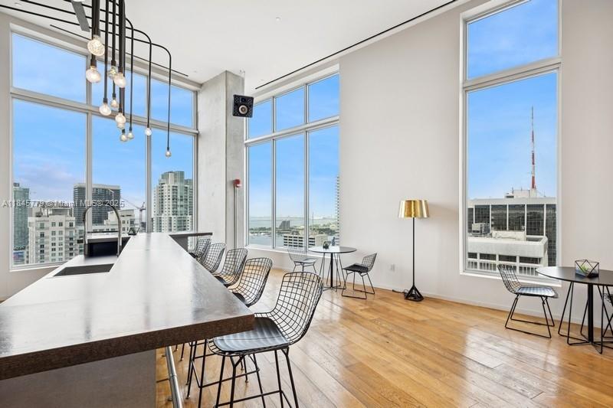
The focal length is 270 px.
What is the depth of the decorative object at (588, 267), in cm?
314.0
